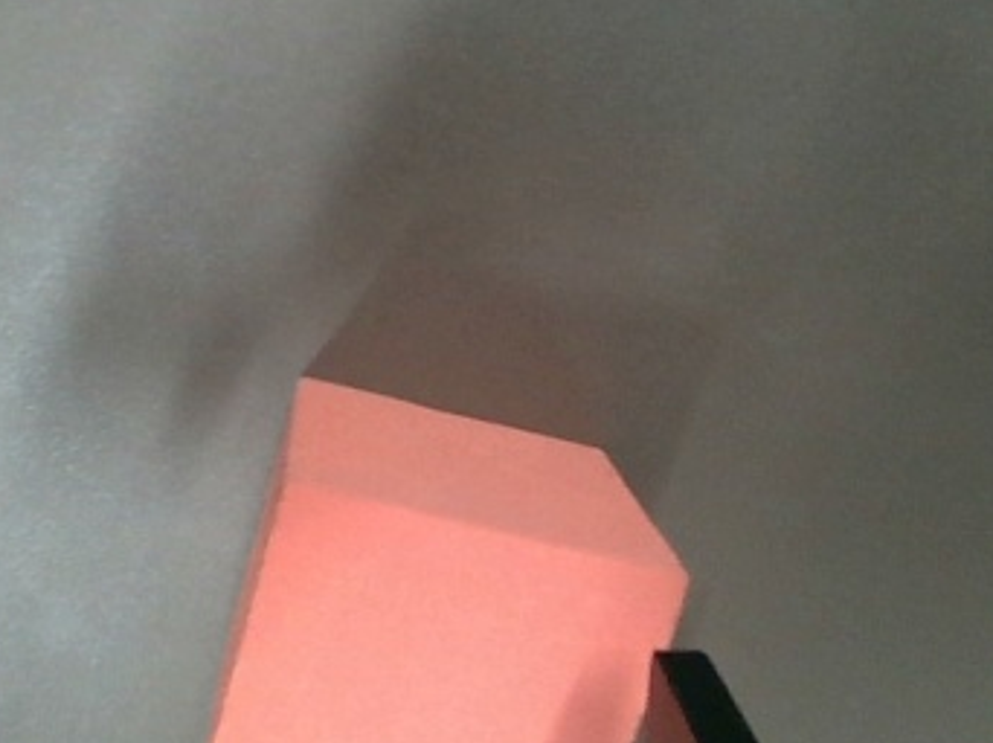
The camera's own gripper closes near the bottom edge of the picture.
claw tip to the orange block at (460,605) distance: 2.5cm
